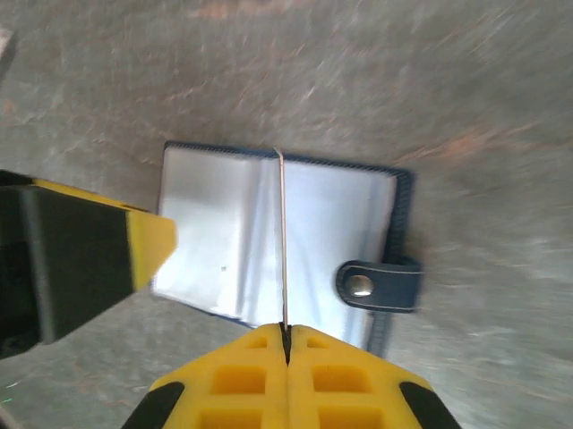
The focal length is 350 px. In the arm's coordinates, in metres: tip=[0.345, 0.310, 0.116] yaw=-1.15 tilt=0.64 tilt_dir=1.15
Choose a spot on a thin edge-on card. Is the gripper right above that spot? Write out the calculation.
Thin edge-on card: at (283, 232)
Where the gripper would land: (360, 292)
Offset right in the picture ≈ -0.045 m
Offset up in the picture ≈ 0.024 m
Picture right, in the arm's axes = (cos(yaw), sin(yaw)) = (cos(-1.15), sin(-1.15)) = (0.408, -0.913)
Picture up, in the arm's axes = (-sin(yaw), cos(yaw)) = (0.913, 0.408)
Move = offset right * picture right + offset up * picture up = -0.045 * (0.408, -0.913) + 0.024 * (0.913, 0.408) = (0.004, 0.051) m
Goal = tip + move = (0.345, 0.310) + (0.004, 0.051) = (0.349, 0.361) m
Distance to move = sqrt(0.004^2 + 0.051^2) = 0.051 m
Lined up (within 0.02 m)? 0.051 >= 0.02, so no
